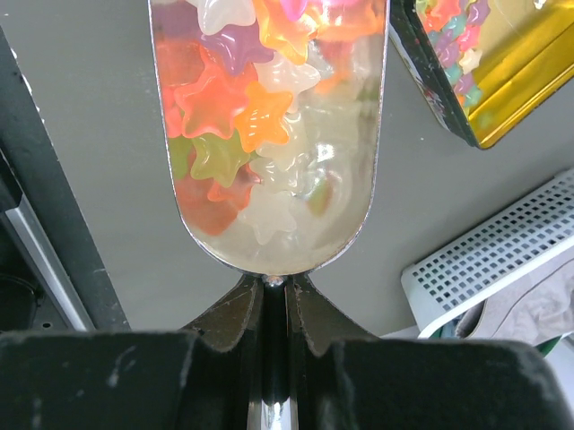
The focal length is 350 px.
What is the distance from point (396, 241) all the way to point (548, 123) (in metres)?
0.221

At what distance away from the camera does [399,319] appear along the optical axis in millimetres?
560

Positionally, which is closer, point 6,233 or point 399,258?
point 6,233

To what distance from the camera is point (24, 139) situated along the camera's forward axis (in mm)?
254

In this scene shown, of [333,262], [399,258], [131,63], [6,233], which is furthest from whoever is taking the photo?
[399,258]

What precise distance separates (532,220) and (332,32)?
44.1cm

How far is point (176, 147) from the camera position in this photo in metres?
0.095

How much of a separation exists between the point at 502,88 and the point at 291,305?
1.186ft

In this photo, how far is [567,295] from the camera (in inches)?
18.85

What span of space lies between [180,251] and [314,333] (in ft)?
0.961

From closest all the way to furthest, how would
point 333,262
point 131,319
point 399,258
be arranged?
point 131,319 < point 333,262 < point 399,258

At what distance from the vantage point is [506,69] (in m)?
0.335

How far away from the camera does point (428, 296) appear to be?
0.420 meters

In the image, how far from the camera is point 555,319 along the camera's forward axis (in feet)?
1.627

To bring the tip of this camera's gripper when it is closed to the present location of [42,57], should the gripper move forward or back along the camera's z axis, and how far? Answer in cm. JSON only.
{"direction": "forward", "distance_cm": 7.3}

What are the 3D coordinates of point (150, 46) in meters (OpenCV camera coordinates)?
(-0.093, -0.117, 0.237)

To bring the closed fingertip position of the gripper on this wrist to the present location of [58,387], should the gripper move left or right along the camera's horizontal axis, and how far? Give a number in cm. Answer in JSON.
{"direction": "left", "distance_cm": 1.7}

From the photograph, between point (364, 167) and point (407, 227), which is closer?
point (364, 167)

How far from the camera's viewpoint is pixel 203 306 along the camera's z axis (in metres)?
0.400

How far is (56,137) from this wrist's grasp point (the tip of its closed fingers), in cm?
20.7

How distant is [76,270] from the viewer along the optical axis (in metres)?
0.326

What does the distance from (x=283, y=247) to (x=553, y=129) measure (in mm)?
459

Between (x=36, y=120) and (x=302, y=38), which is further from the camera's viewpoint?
(x=36, y=120)

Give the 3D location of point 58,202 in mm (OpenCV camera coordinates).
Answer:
(-187, -12, 284)

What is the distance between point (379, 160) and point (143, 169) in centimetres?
22.5

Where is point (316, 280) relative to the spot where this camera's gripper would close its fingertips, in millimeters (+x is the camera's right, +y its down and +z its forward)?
(40, 58, 288)

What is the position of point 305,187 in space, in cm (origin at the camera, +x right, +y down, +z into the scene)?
(0.5, -0.9, 10.2)
